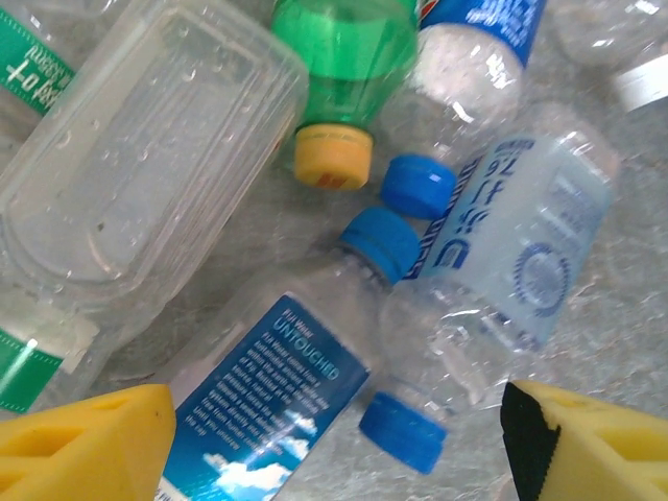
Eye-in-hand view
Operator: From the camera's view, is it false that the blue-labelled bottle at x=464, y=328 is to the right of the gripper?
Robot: No
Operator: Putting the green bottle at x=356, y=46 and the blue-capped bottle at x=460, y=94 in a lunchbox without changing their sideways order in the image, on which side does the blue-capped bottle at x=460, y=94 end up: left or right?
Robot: Right
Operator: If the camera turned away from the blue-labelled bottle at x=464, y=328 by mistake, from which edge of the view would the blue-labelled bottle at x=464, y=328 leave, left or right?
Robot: Right
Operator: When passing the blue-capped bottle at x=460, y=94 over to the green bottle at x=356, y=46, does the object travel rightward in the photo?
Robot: No
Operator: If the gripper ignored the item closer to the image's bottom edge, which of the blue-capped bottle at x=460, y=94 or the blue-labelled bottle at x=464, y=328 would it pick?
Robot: The blue-capped bottle
